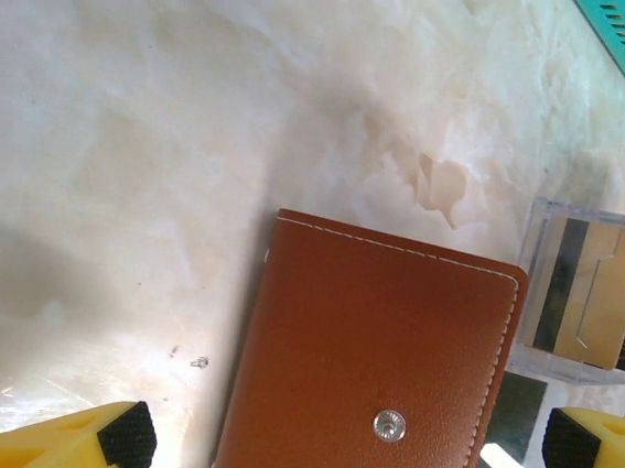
Query: How far is the brown card holder at (373, 322) from my fingertips?
(A) 18 mm
(B) 128 mm
(C) 34 mm
(D) 66 mm
Result: C
